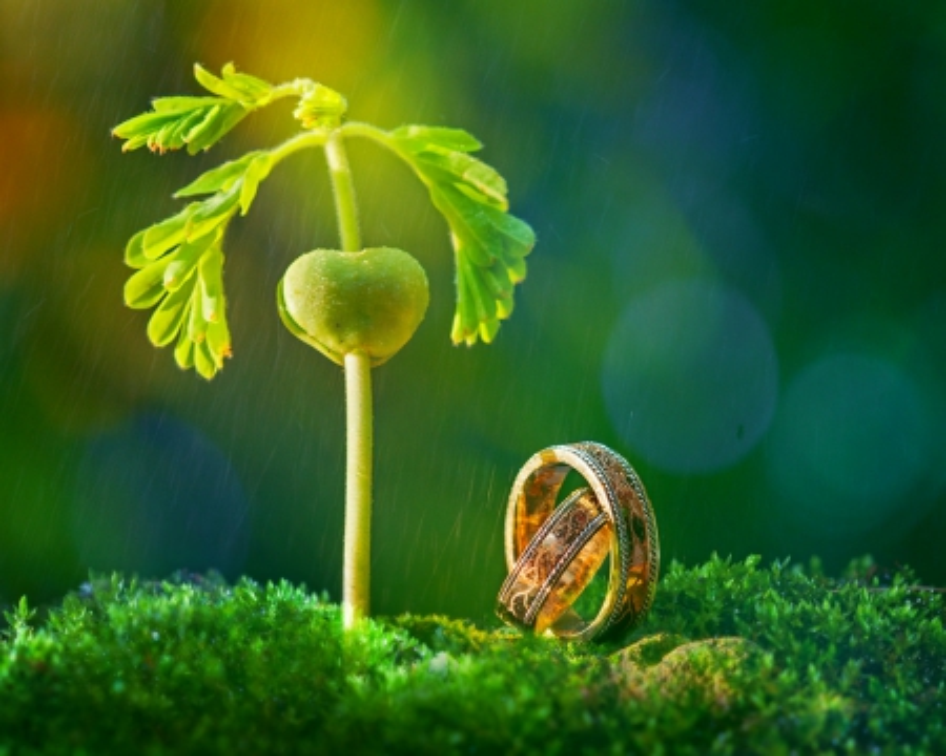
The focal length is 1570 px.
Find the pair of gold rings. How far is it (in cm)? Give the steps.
Location: (579, 544)
Edges: (572, 639), (585, 442)
Size in the image = sqrt((585 - 572)**2 + (639 - 442)**2) = 197 px
Real size ~ 2.1 cm
Distance = focal length * real size / size in the image = 1570 * 2.1 / 197 = 16.7 cm
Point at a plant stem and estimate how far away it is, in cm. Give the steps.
Location: (356, 414)
Edges: (335, 133), (360, 616)
Size in the image = sqrt((360 - 335)**2 + (616 - 133)**2) = 484 px
Real size ~ 5.1 cm
Distance = focal length * real size / size in the image = 1570 * 5.1 / 484 = 16.5 cm
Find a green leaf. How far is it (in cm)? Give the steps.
Location: (471, 225)
Edges: (440, 129), (492, 339)
Size in the image = sqrt((492 - 440)**2 + (339 - 129)**2) = 216 px
Real size ~ 2.3 cm
Distance = focal length * real size / size in the image = 1570 * 2.3 / 216 = 16.7 cm
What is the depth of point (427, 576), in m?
0.231
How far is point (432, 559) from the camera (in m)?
0.230
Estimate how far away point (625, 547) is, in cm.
16.0
